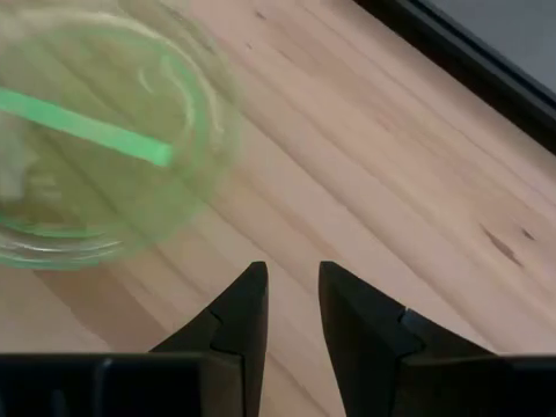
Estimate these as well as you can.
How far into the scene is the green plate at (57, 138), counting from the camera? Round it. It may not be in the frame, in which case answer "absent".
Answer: 0.21 m
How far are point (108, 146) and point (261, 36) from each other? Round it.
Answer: 0.13 m
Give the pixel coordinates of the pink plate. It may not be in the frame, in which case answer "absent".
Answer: absent
